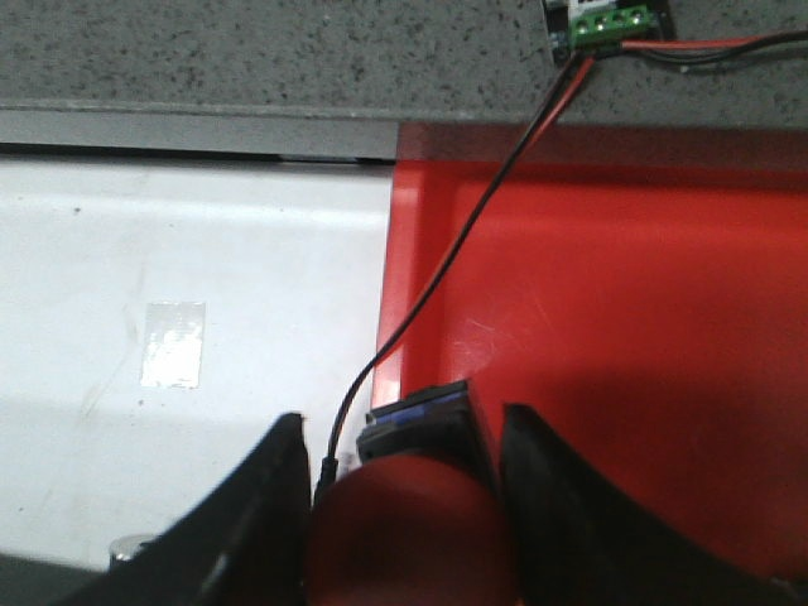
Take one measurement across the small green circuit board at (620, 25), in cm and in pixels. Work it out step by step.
Real span ≈ 2.4 cm
Edges: (570, 32), (653, 21)
Span in the image = √((653 − 570)² + (32 − 21)²) = 84 px
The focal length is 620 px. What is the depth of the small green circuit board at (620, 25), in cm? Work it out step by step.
Distance = focal length × real span ÷ span in the image = 620 × 2.4 ÷ 84 = 17.7 cm
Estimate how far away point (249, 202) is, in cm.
30.4
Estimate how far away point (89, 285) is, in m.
0.312
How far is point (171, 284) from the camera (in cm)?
30.5
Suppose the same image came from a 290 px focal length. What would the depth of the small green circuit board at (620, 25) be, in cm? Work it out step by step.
Distance = focal length × real span ÷ span in the image = 290 × 2.4 ÷ 84 = 8.3 cm
